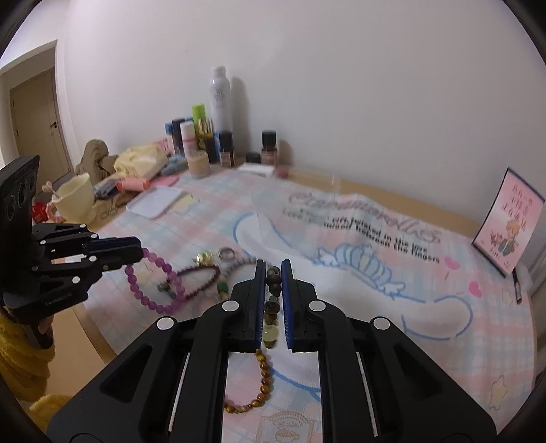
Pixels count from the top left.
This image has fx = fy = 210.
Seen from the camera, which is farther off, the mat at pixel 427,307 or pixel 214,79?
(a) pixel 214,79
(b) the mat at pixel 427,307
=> (a)
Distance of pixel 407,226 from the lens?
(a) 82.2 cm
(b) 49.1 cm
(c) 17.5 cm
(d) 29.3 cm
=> (d)
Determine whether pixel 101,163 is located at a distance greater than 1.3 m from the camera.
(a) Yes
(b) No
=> (b)
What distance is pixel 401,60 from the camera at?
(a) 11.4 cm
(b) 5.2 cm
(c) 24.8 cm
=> (c)
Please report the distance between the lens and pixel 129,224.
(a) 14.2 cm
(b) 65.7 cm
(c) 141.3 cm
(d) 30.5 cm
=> (d)
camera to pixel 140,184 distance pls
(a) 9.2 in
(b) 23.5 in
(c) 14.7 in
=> (c)
